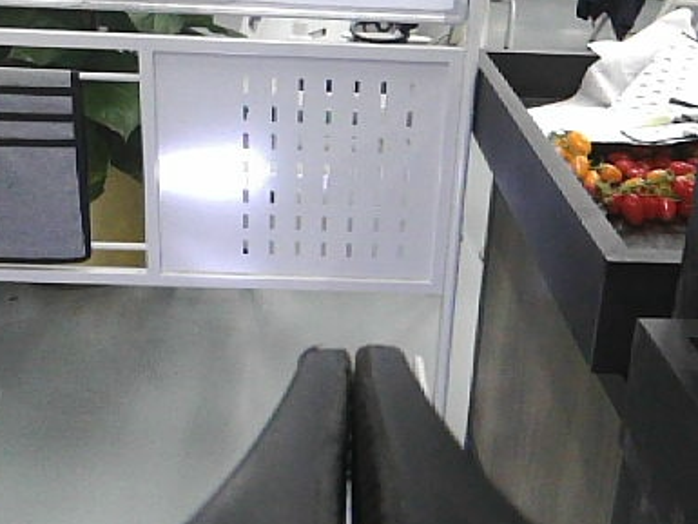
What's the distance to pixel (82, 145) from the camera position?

1.28 metres

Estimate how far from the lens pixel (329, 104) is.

1.26 metres

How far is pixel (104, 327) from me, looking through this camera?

2.04 metres

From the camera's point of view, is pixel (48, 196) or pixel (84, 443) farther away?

Pixel (84, 443)

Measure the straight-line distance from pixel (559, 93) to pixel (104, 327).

1.18 metres

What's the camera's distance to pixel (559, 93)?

1.35 metres

